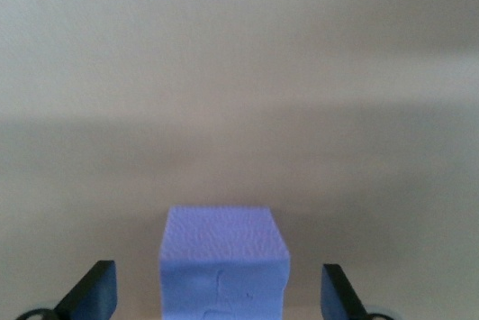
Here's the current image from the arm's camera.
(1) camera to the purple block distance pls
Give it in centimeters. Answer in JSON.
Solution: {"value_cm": 14.5}
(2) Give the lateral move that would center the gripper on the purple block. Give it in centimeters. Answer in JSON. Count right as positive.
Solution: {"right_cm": 0.4}
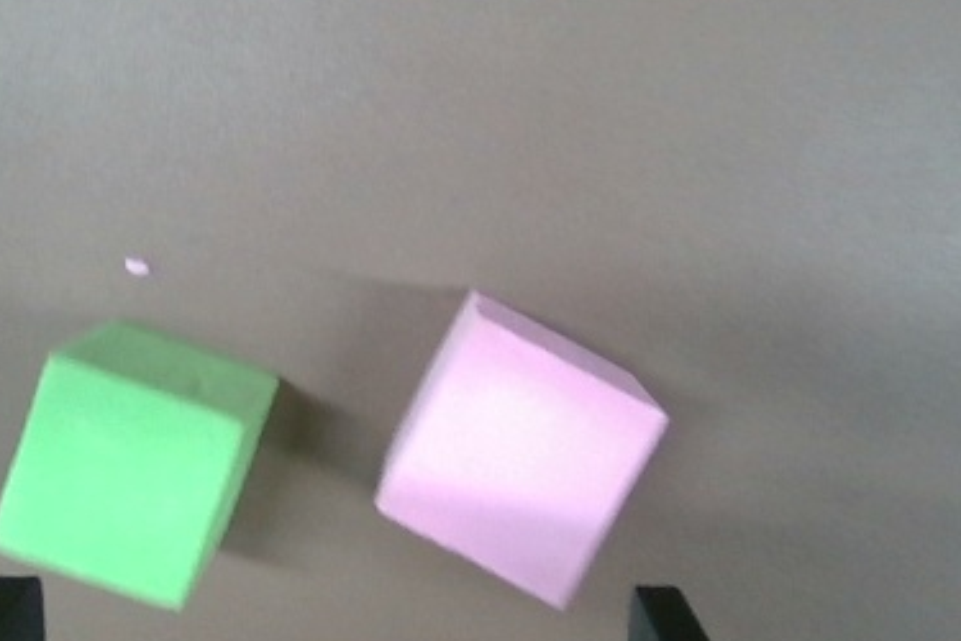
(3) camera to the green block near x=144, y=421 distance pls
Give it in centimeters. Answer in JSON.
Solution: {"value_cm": 27.5}
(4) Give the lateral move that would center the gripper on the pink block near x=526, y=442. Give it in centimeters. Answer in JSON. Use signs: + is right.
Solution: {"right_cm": 4.4}
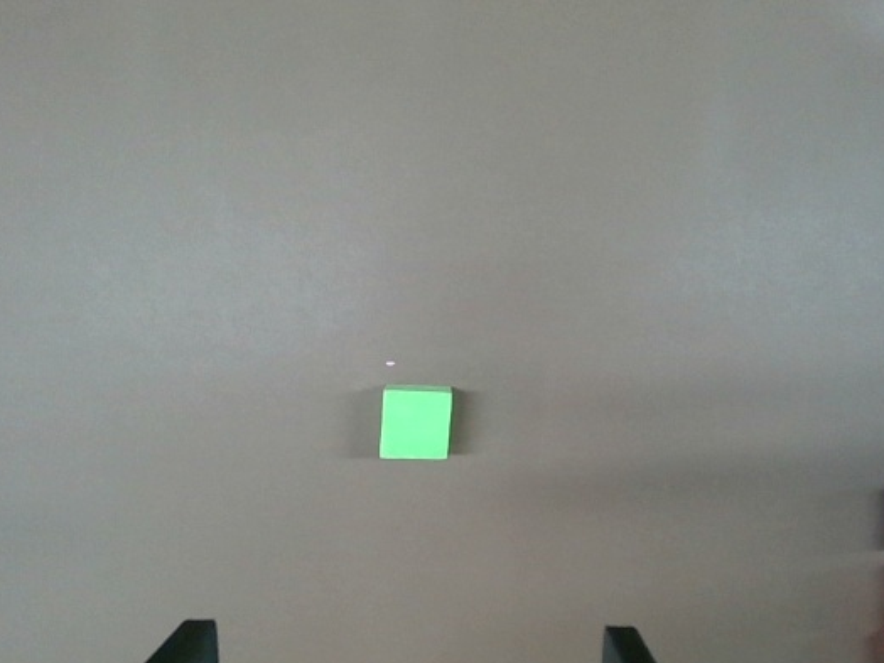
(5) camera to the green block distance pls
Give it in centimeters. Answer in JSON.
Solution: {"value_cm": 57.0}
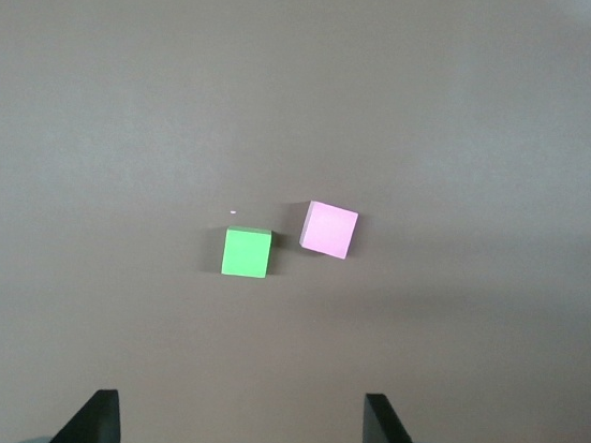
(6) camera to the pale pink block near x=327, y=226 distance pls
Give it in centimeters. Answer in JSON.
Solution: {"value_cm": 54.5}
